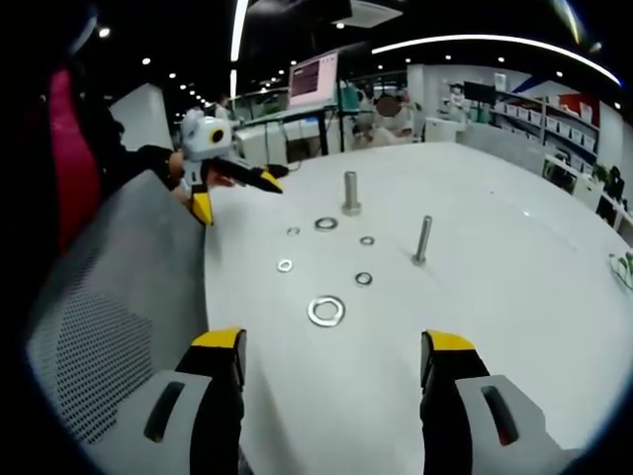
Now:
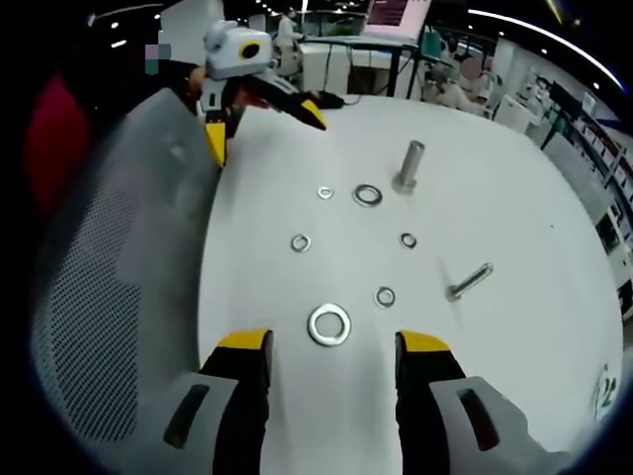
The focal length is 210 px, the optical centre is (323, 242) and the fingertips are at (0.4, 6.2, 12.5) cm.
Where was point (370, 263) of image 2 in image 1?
[343, 263]
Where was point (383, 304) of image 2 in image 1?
[363, 284]
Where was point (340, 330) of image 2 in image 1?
[336, 311]
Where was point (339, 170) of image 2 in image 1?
[299, 214]
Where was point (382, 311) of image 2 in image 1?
[364, 288]
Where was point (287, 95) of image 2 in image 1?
[248, 170]
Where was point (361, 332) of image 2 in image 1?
[353, 309]
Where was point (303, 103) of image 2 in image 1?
[261, 174]
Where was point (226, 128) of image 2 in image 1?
[208, 197]
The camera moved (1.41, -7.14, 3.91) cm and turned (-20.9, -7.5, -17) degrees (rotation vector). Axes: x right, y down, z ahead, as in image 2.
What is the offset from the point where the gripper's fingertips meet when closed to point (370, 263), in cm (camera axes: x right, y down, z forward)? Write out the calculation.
Match in image 1: (343, 263)
Lens distortion: small
Without the rotation = (343, 263) rotated by (20.9, 7.5, 17) degrees = (376, 195)
Shift in y = 195 − 263 = -68 px
Pixels from centre = 195 − 242 = -47 px
Depth = (focal length × move down − pixels from centre × move ahead) ÷ shift = (210 × (-7.14) − (-47) × 3.91) ÷ (-68) = (-1499.4 − (-183.77)) ÷ (-68) = -1315.63 ÷ (-68) = 19.3 cm
Right of the camera = (x − centre x) × depth ÷ focal length = (370 − 323) × 19.3 ÷ 210 = 4.3 cm
Down from the camera = (y − centre y) × depth ÷ focal length = (263 − 242) × 19.3 ÷ 210 = 1.9 cm
Offset = (right, down, depth) − fingertips = (4.3, 1.9, 19.3) − (0.4, 6.2, 12.5) = (3.9, -4.3, 6.8) cm
Is that point where the fingertips would close? no
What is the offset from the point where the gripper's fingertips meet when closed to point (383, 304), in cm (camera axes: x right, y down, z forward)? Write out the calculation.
Match in image 1: (363, 284)
Lens distortion: small
Without the rotation = (363, 284) rotated by (20.9, 7.5, 17) degrees = (388, 222)
Shift in y = 222 − 304 = -82 px
Pixels from centre = 222 − 242 = -20 px
Depth = (focal length × move down − pixels from centre × move ahead) ÷ shift = (210 × (-7.14) − (-20) × 3.91) ÷ (-82) = (-1499.4 − (-78.2)) ÷ (-82) = -1421.2 ÷ (-82) = 17.3 cm
Right of the camera ≈ 5.2 cm
Down from the camera ≈ 5.4 cm
Offset = (right, down, depth) − fingertips = (5.2, 5.4, 17.3) − (0.4, 6.2, 12.5) = (4.8, -0.8, 4.8) cm
Is that point where the fingertips would close? no
